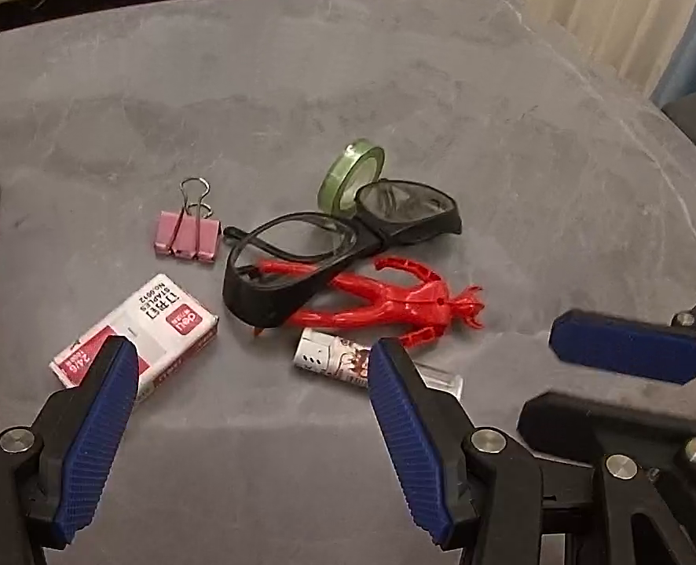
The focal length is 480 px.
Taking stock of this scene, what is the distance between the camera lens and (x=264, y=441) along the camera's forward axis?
199 millimetres

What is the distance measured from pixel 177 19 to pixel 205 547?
1.404 feet

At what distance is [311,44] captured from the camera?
15.56 inches

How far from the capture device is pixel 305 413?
0.689 feet

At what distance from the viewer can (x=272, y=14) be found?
418mm

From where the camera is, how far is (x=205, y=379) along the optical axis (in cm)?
20.8

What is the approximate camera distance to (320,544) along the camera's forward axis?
17.9cm

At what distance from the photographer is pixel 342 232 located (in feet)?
0.790

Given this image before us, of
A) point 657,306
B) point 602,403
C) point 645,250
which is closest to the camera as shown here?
point 602,403

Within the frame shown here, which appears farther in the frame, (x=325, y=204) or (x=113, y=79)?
(x=113, y=79)

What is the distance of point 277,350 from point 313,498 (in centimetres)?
7.2

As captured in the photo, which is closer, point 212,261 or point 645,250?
point 212,261

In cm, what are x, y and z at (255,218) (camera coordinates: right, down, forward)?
(-5.2, -3.6, 26.6)

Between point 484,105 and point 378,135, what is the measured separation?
126 mm

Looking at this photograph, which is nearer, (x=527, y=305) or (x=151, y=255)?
(x=151, y=255)

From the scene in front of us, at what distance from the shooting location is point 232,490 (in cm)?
18.3

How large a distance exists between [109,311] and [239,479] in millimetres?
102

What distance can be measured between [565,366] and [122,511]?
0.768 feet

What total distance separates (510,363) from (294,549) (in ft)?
0.470

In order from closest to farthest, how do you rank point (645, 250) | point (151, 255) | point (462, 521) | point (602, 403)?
point (462, 521) → point (602, 403) → point (151, 255) → point (645, 250)

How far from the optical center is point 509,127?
380 mm

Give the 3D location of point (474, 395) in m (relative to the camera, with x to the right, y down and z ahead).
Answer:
(0.065, 0.057, 0.234)

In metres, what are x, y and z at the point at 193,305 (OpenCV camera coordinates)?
(-0.069, 0.011, 0.210)
